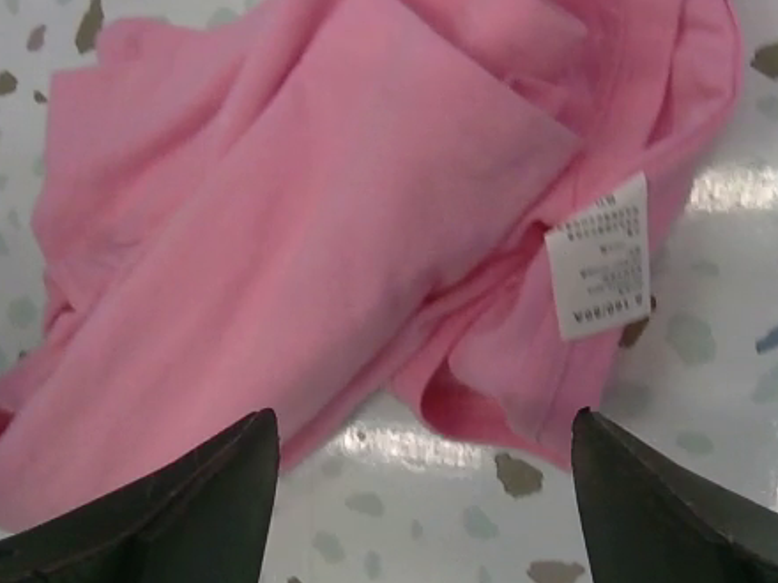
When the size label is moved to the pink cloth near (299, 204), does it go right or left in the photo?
left

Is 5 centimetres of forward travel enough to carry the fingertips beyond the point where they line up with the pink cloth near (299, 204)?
no

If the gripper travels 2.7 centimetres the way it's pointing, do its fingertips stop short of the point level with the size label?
yes

